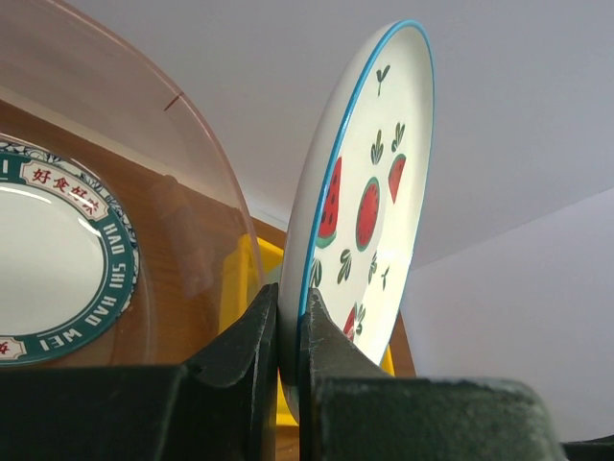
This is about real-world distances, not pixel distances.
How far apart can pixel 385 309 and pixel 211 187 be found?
0.760 feet

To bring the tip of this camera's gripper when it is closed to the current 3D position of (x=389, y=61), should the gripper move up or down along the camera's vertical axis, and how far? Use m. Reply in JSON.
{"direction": "up", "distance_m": 0.103}

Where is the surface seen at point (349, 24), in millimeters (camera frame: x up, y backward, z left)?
(235, -418, -41)

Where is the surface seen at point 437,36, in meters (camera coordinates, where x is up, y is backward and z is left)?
(0.236, -0.446, -0.150)

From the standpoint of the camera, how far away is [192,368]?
0.236ft

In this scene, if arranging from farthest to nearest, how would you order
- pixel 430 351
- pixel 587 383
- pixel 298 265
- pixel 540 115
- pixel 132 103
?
pixel 430 351 → pixel 587 383 → pixel 540 115 → pixel 132 103 → pixel 298 265

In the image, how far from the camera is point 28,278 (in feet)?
1.054

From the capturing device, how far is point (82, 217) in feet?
1.282

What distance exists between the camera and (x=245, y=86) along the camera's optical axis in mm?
473

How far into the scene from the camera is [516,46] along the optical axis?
0.474m

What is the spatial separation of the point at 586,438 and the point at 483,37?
29.62 inches

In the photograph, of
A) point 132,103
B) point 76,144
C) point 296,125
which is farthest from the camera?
point 296,125

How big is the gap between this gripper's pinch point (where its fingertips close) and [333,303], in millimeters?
41

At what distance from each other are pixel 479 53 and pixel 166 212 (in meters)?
0.439

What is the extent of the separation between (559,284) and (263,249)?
680 mm

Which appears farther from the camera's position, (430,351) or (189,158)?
(430,351)

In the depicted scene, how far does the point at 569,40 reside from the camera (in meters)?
0.478

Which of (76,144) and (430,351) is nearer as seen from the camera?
(76,144)

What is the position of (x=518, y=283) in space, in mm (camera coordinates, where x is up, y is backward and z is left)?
(-118, -875, -484)

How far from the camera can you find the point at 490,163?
678mm

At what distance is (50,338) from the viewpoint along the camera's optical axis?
0.325 m

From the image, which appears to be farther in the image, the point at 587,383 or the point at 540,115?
the point at 587,383

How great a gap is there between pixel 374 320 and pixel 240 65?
1.131ft

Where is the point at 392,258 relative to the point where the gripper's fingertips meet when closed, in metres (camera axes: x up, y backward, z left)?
(0.006, -0.128, -0.067)

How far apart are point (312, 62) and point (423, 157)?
25.9 centimetres

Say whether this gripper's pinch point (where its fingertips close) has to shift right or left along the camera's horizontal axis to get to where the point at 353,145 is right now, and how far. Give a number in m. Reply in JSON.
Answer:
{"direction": "right", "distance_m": 0.026}

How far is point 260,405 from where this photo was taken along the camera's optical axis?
0.092 meters
